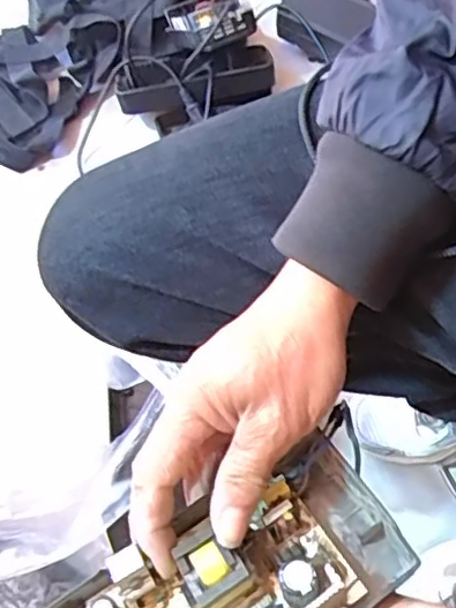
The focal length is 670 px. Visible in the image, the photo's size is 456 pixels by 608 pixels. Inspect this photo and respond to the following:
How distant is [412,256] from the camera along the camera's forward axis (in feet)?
1.174

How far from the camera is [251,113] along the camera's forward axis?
431 mm

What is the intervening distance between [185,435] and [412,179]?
0.168m

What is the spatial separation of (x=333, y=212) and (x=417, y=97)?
0.069 metres

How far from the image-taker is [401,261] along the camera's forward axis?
35.3 cm

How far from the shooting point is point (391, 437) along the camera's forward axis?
0.699 metres

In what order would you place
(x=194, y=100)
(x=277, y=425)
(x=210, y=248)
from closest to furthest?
1. (x=277, y=425)
2. (x=210, y=248)
3. (x=194, y=100)

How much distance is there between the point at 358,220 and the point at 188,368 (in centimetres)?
11.6

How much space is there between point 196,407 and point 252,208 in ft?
0.449

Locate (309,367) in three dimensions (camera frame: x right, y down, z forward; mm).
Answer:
(40, 31, 328)

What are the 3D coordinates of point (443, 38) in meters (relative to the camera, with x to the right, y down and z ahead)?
(0.105, -0.129, 0.311)

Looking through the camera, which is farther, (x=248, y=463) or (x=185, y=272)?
(x=185, y=272)

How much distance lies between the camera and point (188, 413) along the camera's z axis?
1.085 ft

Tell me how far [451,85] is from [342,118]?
56 mm

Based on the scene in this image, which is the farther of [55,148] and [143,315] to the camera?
[55,148]

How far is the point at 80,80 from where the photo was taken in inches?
37.01

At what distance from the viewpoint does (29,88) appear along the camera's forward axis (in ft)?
3.002

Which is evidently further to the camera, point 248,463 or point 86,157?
point 86,157

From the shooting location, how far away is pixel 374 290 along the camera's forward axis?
0.349 meters

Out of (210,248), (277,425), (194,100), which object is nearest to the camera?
(277,425)

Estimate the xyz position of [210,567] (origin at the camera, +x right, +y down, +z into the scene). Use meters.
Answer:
(-0.008, 0.126, 0.332)

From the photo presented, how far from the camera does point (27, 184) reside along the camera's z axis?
0.923 m

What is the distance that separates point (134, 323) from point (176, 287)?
0.041 meters
